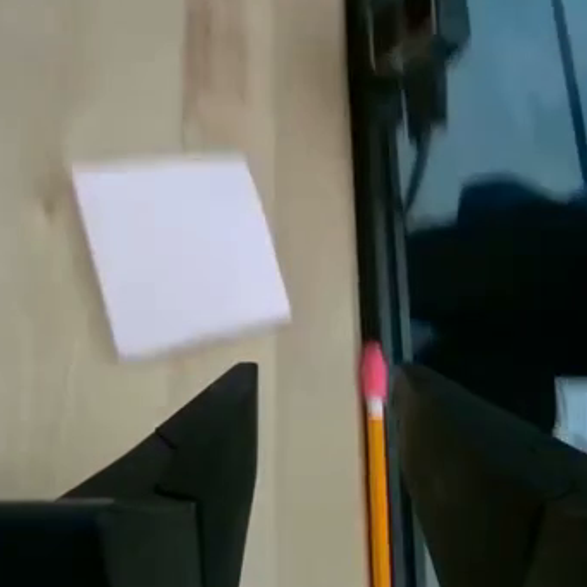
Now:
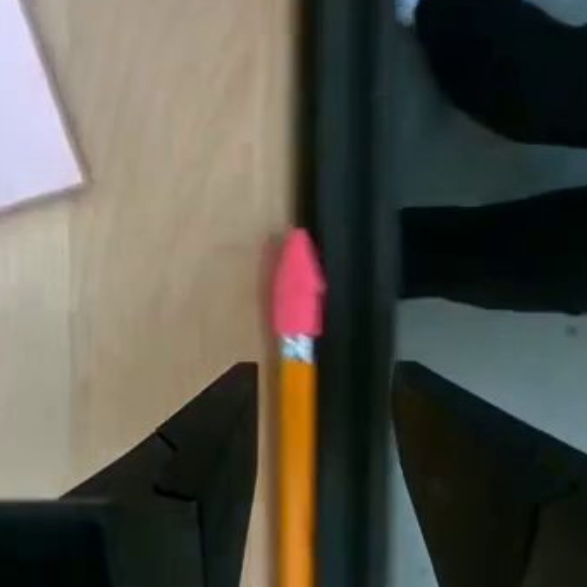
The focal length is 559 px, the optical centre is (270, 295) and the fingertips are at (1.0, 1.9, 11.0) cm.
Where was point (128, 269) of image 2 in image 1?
[300, 373]
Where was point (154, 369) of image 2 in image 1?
[313, 429]
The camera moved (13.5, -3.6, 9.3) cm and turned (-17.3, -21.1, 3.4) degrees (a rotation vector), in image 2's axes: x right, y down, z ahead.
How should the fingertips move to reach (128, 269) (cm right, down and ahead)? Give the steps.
Same point in image 1: (300, 373)
Lens distortion: small
Without the rotation = (300, 373) rotated by (17.3, 21.1, -3.4) degrees = (523, 191)
Shift in x = 523 - 128 = 395 px
Pixels from centre = 523 - 270 = 253 px
Depth = (focal length * move right - pixels from centre * move ahead) / shift = (559 * 13.5 - 253 * 9.3) / 395 = (7546.5 - 2352.9) / 395 = 5193.6 / 395 = 13.1 cm
Right of the camera = (x - centre x) * depth / focal length = (128 - 270) * 13.1 / 559 = -3.3 cm
Down from the camera = (y - centre y) * depth / focal length = (269 - 295) * 13.1 / 559 = -0.6 cm
Offset = (right, down, depth) - fingertips = (-3.3, -0.6, 13.1) - (1.0, 1.9, 11.0) = (-4.3, -2.5, 2.1) cm
Between the fingers? no
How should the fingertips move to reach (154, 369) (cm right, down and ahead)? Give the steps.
Same point in image 1: (313, 429)
Lens distortion: small
Without the rotation = (313, 429) rotated by (17.3, 21.1, -3.4) degrees = (537, 251)
Shift in x = 537 - 154 = 383 px
Pixels from centre = 537 - 270 = 267 px
Depth = (focal length * move right - pixels from centre * move ahead) / shift = (559 * 13.5 - 267 * 9.3) / 383 = (7546.5 - 2483.1) / 383 = 5063.4 / 383 = 13.2 cm
Right of the camera = (x - centre x) * depth / focal length = (154 - 270) * 13.2 / 559 = -2.7 cm
Down from the camera = (y - centre y) * depth / focal length = (369 - 295) * 13.2 / 559 = 1.7 cm
Offset = (right, down, depth) - fingertips = (-2.7, 1.7, 13.2) - (1.0, 1.9, 11.0) = (-3.7, -0.2, 2.2) cm
Between the fingers? no
